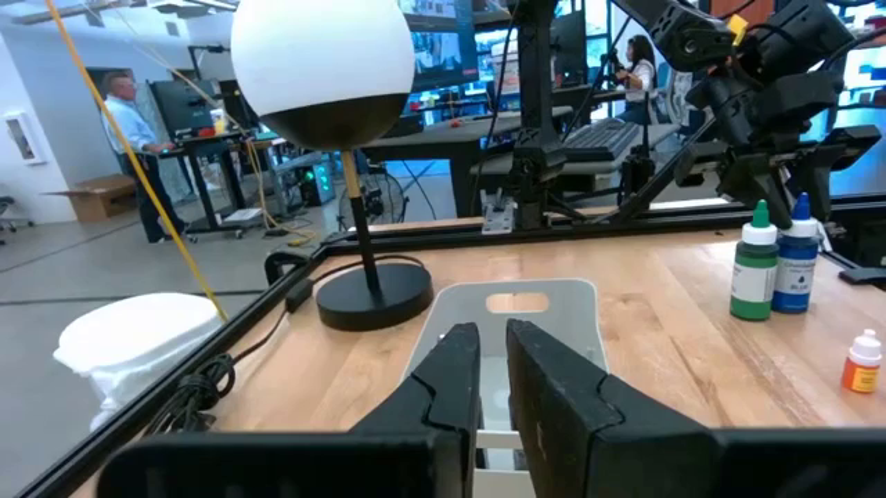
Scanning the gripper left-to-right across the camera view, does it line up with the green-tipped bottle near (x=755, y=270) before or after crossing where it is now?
After
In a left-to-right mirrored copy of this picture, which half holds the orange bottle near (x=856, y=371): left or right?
Left
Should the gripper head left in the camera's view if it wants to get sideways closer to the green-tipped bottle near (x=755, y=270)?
No
